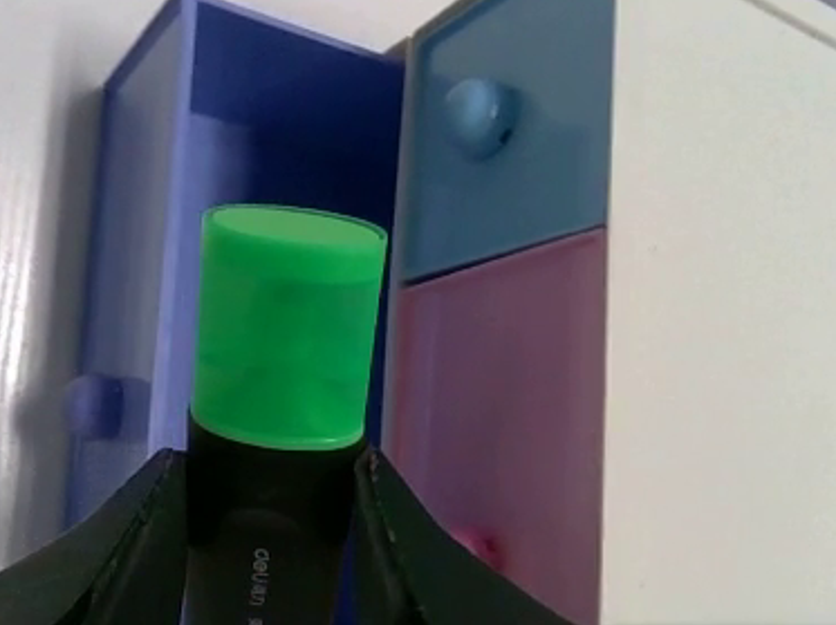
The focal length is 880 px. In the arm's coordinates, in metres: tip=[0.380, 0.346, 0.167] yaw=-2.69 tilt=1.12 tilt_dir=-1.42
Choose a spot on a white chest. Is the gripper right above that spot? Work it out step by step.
White chest: at (801, 319)
Spot straight below the gripper: (270, 471)
Error right in the picture ≈ 0.138 m
Error up in the picture ≈ 0.040 m
Picture right, in the arm's axes = (cos(yaw), sin(yaw)) = (cos(-2.69), sin(-2.69)) = (-0.900, -0.436)
Picture up, in the arm's axes = (-sin(yaw), cos(yaw)) = (0.436, -0.900)
Move = error right × picture right + error up × picture up = 0.138 × (-0.900, -0.436) + 0.040 × (0.436, -0.900) = (-0.107, -0.096) m
Target = tip + move = (0.380, 0.346) + (-0.107, -0.096) = (0.273, 0.250) m
Length of the move = √((-0.107)² + (-0.096)²) = 0.144 m
Lined up (within 0.02 m)? 0.144 ≥ 0.02, so no
